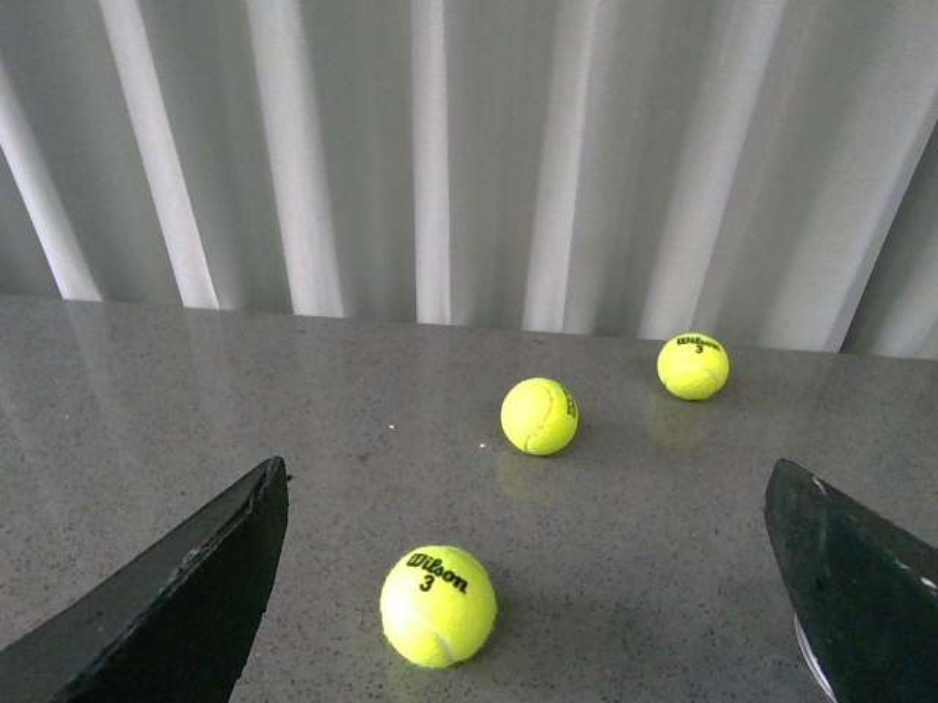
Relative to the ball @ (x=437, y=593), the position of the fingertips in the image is higher.
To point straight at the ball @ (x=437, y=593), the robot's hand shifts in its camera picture down.
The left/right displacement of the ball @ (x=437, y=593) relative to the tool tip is 0.026 m to the left.
